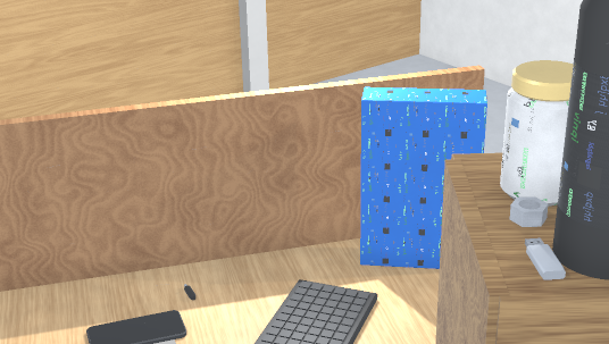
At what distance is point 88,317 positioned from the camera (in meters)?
1.45

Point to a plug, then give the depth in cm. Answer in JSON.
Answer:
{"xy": [544, 259], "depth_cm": 69.4}

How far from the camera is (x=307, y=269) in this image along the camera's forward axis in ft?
5.13

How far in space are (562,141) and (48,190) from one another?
936 millimetres

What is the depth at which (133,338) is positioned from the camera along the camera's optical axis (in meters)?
1.38

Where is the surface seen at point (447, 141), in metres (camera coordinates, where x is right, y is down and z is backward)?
(0.217, -0.047, -1.457)

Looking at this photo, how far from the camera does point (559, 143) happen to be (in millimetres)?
755

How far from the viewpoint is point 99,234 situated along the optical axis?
152.3 centimetres

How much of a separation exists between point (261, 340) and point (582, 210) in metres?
0.76

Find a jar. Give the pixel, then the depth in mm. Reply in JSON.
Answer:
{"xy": [535, 129], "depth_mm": 753}

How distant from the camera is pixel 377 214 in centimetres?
152.7

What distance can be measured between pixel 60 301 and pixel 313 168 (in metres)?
0.46

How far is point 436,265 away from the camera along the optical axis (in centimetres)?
155.3

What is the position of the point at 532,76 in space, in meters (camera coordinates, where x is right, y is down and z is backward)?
(0.178, -0.075, -0.752)

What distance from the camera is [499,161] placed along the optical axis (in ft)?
2.84
